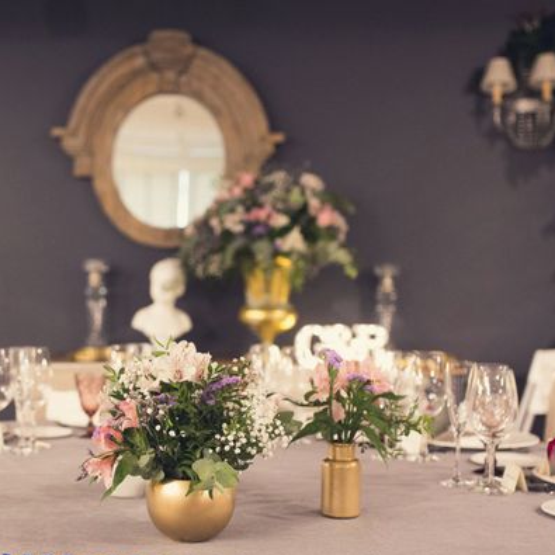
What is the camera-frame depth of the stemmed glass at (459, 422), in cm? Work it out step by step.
Edge pixels: (460, 360), (454, 486)
Physical span across the line of sight: about 24.8 cm
Apparent span = sqrt((460 - 454)^2 + (486 - 360)^2) = 126 px
Focal length: about 910 px
Depth = focal length * physical span / apparent span = 910 * 24.8 / 126 = 179.1 cm
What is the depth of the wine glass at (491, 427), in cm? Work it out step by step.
Edge pixels: (491, 363), (500, 494)
Physical span across the line of sight: about 23.9 cm
Apparent span = sqrt((500 - 491)^2 + (494 - 363)^2) = 131 px
Depth = focal length * physical span / apparent span = 910 * 23.9 / 131 = 166.0 cm
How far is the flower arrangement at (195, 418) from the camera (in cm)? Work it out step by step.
Edge pixels: (95, 428), (286, 428)
Physical span across the line of sight: about 27.9 cm
Apparent span = 286 - 95 = 191 px
Depth = focal length * physical span / apparent span = 910 * 27.9 / 191 = 132.9 cm
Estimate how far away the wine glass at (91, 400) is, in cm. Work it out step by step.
Edge pixels: (79, 372), (90, 437)
Physical span across the line of sight: about 15.3 cm
Apparent span = sqrt((90 - 79)^2 + (437 - 372)^2) = 66 px
Depth = focal length * physical span / apparent span = 910 * 15.3 / 66 = 211.0 cm
